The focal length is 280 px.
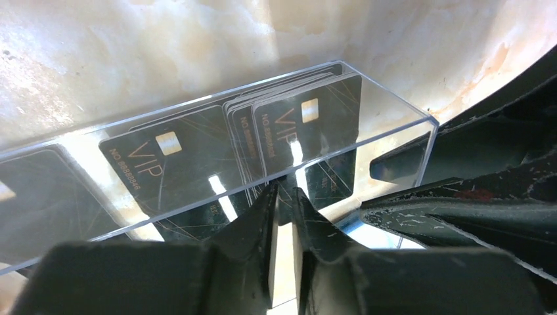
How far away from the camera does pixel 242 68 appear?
128mm

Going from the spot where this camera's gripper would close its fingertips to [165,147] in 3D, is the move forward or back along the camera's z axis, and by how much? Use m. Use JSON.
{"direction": "back", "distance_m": 0.023}

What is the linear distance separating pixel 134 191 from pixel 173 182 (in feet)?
0.061

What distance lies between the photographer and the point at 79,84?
4.25 inches

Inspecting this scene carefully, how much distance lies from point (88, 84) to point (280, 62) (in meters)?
0.080

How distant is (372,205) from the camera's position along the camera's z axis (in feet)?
0.452

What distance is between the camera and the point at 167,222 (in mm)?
145

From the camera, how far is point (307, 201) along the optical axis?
11.9 centimetres

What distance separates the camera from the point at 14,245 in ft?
0.418

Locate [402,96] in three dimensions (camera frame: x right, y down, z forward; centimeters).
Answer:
(7.4, -3.8, 17.6)

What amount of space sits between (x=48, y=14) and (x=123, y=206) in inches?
3.23

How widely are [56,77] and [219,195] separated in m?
0.080

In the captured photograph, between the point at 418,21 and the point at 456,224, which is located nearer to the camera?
the point at 456,224

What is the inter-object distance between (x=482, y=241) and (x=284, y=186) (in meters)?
0.086

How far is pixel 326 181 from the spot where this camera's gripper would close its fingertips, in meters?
0.031

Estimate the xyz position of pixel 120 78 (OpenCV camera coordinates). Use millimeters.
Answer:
(-65, -31, 112)

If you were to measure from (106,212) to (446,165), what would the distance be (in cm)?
16.5

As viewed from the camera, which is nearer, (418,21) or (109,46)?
(109,46)

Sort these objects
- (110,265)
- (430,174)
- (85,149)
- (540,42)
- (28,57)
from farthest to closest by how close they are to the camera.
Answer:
1. (540,42)
2. (430,174)
3. (85,149)
4. (28,57)
5. (110,265)

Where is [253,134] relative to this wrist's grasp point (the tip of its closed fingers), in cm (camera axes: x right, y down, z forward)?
(-1.4, -3.0, -1.8)

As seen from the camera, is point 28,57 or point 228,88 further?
point 228,88

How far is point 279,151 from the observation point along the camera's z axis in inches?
5.37

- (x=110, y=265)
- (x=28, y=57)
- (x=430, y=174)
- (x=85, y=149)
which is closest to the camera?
(x=110, y=265)

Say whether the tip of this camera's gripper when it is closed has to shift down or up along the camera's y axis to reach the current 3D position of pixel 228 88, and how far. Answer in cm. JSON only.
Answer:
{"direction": "up", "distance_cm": 5.1}

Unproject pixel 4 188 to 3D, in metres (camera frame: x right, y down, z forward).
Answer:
(-0.115, 0.013, 0.117)

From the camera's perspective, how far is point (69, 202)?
12.7 cm

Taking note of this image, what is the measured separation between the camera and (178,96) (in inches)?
4.91
